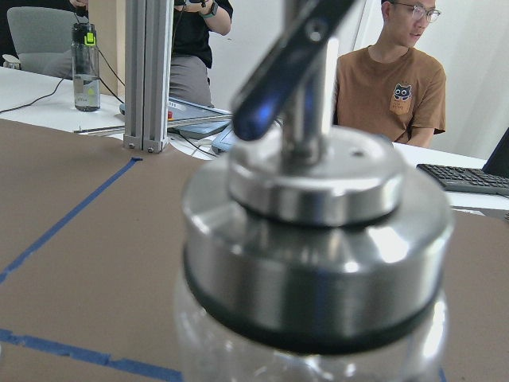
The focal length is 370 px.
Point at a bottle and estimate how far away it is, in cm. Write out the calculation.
Location: (85, 52)
Edges: (84, 23), (87, 110)
Span in the image = √((87 - 84)² + (110 - 23)²) = 87 px
Physical span ≈ 23.5 cm
Depth = focal length × physical span / span in the image = 370 × 23.5 / 87 = 99.9 cm
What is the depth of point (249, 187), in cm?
20.9
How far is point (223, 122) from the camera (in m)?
1.061
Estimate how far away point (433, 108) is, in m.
1.477
